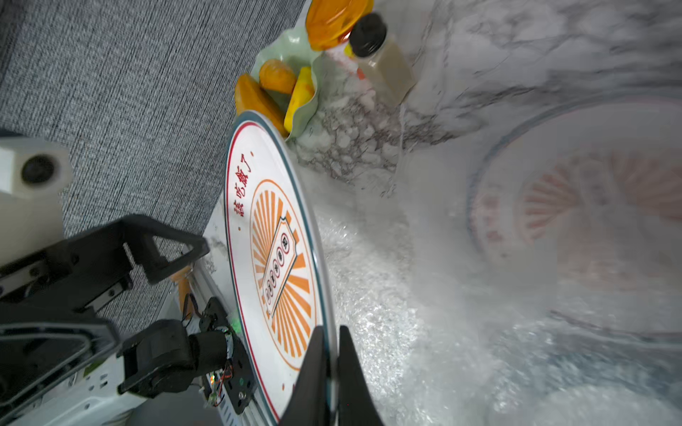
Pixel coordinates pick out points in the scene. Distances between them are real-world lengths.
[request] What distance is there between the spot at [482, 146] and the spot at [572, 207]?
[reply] 0.098m
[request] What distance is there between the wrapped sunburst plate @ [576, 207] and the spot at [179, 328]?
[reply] 0.518m
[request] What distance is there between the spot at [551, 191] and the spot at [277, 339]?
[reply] 0.272m
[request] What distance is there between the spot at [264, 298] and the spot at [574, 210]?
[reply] 0.278m
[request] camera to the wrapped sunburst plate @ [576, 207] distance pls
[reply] Close to 0.213m.
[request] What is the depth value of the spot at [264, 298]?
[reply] I'd say 0.185m.
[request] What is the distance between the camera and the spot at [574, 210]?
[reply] Around 0.214m.
